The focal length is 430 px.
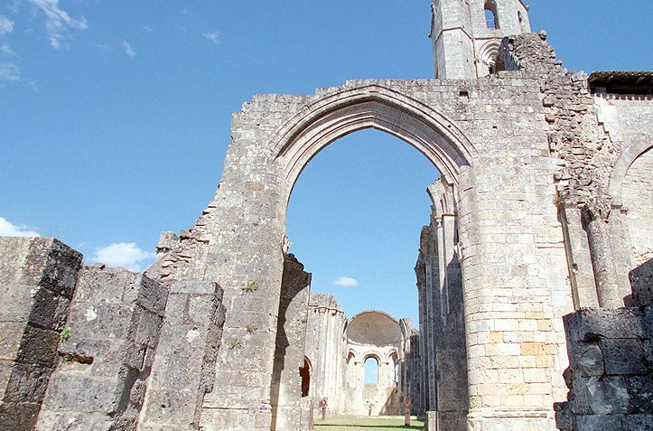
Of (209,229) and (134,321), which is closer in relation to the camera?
(134,321)

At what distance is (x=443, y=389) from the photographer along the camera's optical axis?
369 inches

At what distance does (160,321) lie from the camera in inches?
158

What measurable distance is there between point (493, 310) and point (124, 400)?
22.4ft

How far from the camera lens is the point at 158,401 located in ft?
12.4

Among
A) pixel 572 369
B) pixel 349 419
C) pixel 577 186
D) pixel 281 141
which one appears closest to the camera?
pixel 572 369

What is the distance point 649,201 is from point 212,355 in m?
11.2

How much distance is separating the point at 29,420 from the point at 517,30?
116 ft

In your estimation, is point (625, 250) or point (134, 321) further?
point (625, 250)

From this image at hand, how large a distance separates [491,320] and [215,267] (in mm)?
5842

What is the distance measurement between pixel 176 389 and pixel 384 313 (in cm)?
2943

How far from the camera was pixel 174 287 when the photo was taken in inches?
167

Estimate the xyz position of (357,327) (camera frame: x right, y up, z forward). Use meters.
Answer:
(2.46, -8.75, 33.35)

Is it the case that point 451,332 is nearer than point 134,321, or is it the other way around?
point 134,321

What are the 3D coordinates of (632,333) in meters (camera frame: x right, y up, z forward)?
(2.20, -0.85, 2.88)

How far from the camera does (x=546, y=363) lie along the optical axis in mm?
7789

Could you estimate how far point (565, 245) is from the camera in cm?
865

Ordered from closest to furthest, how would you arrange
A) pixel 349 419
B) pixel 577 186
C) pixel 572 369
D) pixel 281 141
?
pixel 572 369
pixel 577 186
pixel 281 141
pixel 349 419

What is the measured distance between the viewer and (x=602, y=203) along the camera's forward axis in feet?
28.6

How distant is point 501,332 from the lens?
808cm

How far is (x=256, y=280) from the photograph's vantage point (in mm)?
9322

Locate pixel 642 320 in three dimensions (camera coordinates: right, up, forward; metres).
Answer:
(2.28, -0.75, 2.88)

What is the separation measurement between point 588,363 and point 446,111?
8307 millimetres
